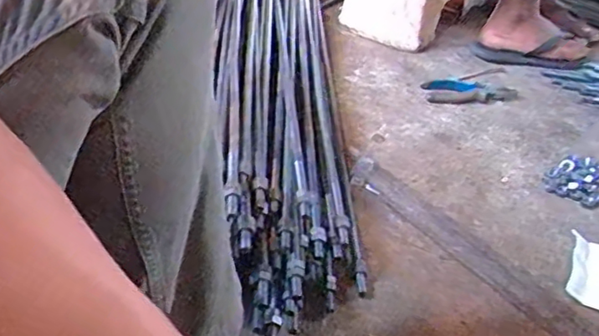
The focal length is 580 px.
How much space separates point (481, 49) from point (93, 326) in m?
1.104

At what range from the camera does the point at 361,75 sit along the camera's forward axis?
111.5cm

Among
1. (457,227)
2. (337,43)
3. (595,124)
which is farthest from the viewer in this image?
(337,43)

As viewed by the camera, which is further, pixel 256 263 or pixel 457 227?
pixel 457 227

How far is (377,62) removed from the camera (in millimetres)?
1153

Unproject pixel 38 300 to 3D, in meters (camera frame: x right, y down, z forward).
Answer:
(-0.111, 0.056, 0.246)

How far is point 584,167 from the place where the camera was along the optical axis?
0.925 metres

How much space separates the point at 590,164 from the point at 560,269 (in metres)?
0.255

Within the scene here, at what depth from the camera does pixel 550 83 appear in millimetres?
1136

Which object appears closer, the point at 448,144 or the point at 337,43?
the point at 448,144

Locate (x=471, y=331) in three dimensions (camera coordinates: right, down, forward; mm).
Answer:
(198, 188, 671)

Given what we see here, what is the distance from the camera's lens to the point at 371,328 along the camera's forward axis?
0.667m

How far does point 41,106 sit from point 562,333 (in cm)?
62.7

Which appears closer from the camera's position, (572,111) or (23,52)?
(23,52)

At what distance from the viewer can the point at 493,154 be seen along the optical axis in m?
0.950

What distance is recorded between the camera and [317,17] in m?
1.244

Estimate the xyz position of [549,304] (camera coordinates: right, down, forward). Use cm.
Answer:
(30.4, 16.6, 70.9)

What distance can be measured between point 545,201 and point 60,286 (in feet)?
2.552

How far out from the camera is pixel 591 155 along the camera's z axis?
0.971 meters

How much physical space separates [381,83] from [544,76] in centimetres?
33.6

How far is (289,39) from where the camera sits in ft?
3.366

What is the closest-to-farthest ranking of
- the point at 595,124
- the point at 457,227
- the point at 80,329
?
the point at 80,329
the point at 457,227
the point at 595,124

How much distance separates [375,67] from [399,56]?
58 mm
